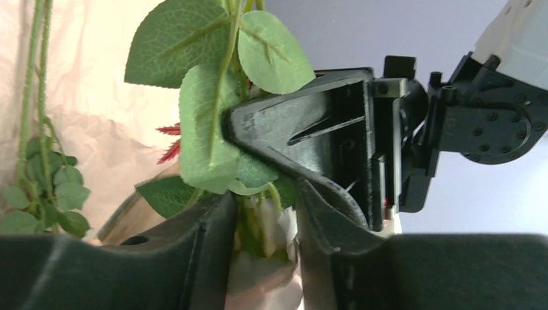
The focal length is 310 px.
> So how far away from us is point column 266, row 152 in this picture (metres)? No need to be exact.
Approx. 0.13 m.
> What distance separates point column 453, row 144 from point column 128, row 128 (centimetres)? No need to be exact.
Approx. 38 cm.
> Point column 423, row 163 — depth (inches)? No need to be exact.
Approx. 10 in.
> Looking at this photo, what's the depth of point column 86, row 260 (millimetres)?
Approx. 39 mm.
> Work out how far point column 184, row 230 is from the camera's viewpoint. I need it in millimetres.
Approx. 84 mm.
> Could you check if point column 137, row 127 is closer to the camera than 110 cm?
Yes.
